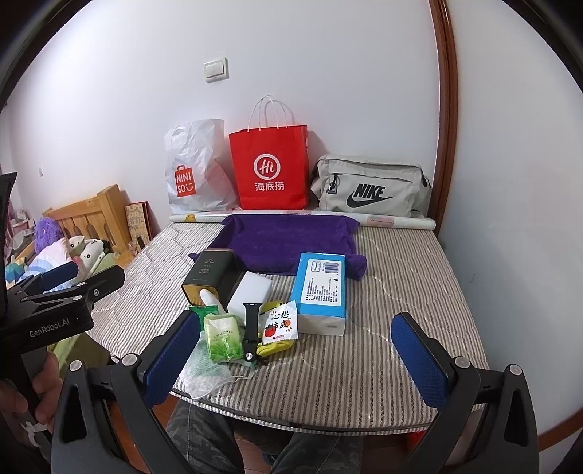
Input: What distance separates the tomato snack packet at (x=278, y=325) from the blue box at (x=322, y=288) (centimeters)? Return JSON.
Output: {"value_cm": 9.7}
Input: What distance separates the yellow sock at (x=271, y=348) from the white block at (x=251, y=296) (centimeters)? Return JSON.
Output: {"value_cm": 9.2}
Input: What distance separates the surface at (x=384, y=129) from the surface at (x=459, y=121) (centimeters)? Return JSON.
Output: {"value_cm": 27.9}
